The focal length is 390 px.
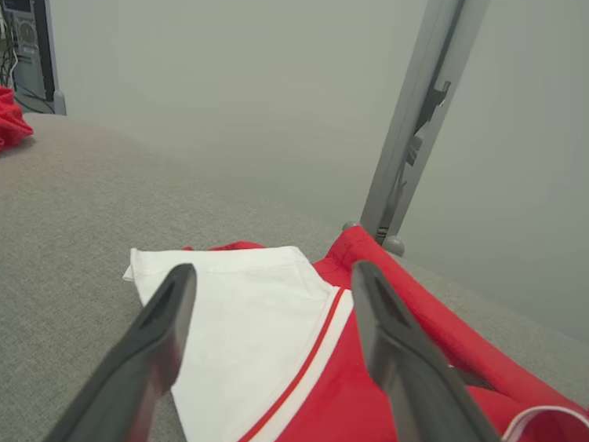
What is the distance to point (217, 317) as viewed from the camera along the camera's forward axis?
0.213 metres

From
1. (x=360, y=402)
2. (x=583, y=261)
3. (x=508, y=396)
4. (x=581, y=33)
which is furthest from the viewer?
(x=583, y=261)

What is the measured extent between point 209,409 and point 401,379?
0.434 ft

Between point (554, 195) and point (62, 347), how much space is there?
58.4 cm

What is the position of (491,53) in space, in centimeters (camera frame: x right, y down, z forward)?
(25.2, -21.5, 52.1)

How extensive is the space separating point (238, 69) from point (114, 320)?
601 millimetres

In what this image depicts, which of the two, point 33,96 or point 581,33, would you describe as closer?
point 581,33

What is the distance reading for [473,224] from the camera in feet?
1.979

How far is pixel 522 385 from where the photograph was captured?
0.730ft

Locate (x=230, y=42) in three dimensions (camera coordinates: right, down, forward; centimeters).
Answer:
(-11.7, -32.4, 71.5)

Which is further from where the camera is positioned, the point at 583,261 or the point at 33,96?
the point at 33,96

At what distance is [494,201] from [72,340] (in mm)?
559

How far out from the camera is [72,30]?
0.948m

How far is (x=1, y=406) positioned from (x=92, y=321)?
0.063 m

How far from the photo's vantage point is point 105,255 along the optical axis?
0.918 ft

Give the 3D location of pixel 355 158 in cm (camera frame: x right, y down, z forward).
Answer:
(10.1, -10.3, 66.0)

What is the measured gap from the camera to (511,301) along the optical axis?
60.7cm

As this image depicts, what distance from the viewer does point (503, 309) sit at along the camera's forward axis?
35.4 cm

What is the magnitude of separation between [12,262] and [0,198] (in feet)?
0.332

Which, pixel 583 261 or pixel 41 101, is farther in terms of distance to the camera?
pixel 41 101

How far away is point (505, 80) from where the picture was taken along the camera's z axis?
1.713 feet

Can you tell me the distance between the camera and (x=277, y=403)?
0.187m

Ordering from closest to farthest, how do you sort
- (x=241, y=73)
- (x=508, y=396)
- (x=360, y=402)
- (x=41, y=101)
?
(x=360, y=402)
(x=508, y=396)
(x=241, y=73)
(x=41, y=101)
